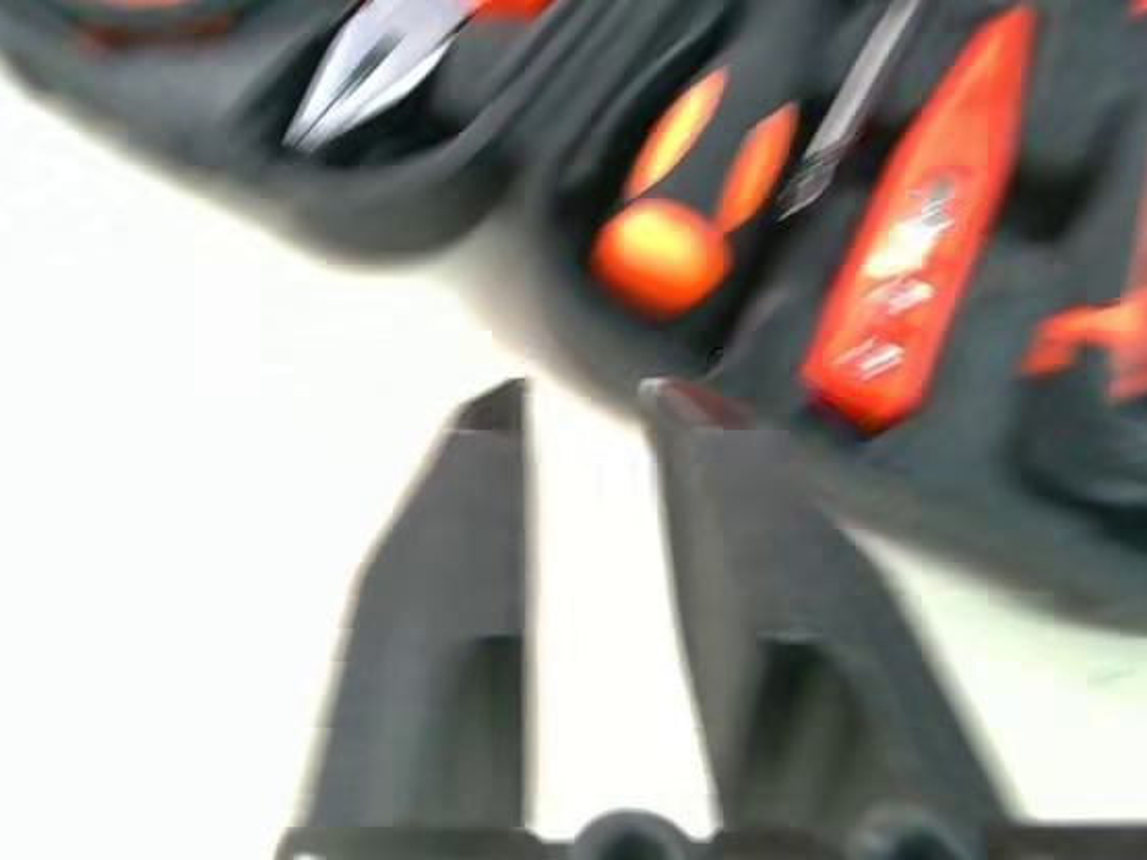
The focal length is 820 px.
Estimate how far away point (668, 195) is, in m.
0.140
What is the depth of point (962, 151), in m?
0.148
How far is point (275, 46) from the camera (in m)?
0.162
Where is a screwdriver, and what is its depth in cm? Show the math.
Position in the image: (889, 311)
Edge pixels: (874, 188), (986, 232)
Span in pixels = sqrt((986 - 874)^2 + (232 - 188)^2) = 120 px
True span ≈ 2.0 cm
Depth = focal length * true span / span in pixels = 820 * 2.0 / 120 = 13.7 cm
